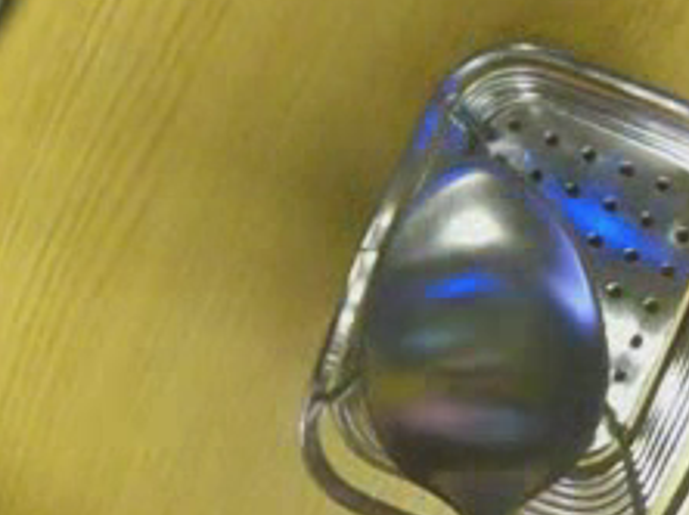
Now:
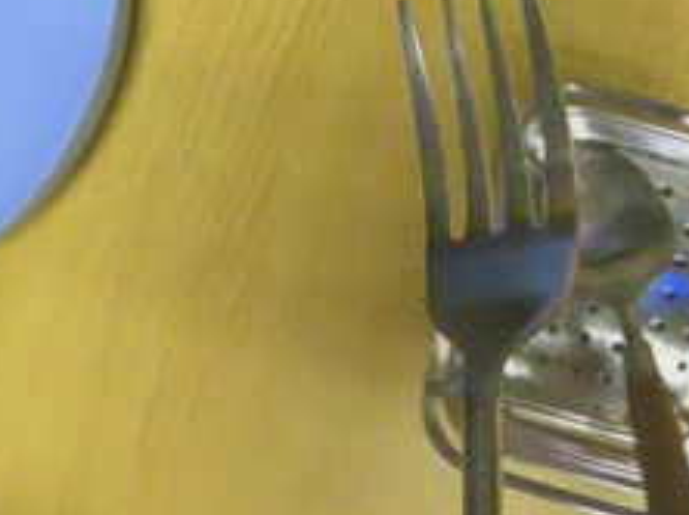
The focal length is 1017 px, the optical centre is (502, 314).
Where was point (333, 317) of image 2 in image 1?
[227, 270]
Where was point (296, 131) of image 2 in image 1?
[206, 62]
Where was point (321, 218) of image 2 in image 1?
[222, 165]
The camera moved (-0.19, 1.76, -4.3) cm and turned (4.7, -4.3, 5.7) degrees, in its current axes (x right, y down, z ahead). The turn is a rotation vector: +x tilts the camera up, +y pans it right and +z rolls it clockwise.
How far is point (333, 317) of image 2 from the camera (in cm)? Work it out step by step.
Same point in image 1: (227, 270)
Lens distortion: too large to triangulate
Depth by eye ≈ 33.2 cm
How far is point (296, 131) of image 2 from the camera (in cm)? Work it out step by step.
Same point in image 1: (206, 62)
Lens distortion: too large to triangulate
Depth by eye ≈ 33.2 cm
